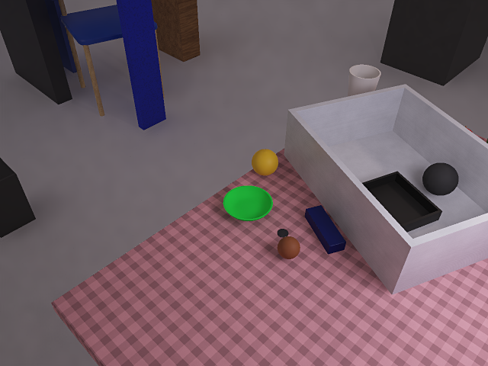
camera range to pixel <481, 24> = 282 cm.
the ball at <288, 248> range from camera = 74 cm.
sensor-to-bowl at <248, 203> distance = 87 cm.
pixel <470, 225> camera distance = 67 cm.
deeper of pixel <439, 98> and pixel <293, 335> = Pixel <439, 98>.
pixel <364, 219> depth (from camera) = 74 cm.
lens-to-pixel <51, 129> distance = 245 cm.
pixel <439, 98>–the ball at <288, 248> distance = 240 cm.
